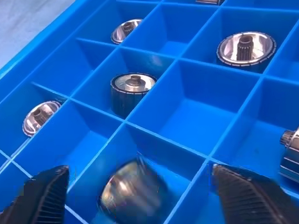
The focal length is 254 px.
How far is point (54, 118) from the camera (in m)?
0.17
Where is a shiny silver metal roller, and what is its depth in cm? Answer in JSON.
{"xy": [133, 193], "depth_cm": 13.1}
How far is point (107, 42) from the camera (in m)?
0.23
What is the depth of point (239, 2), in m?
0.18
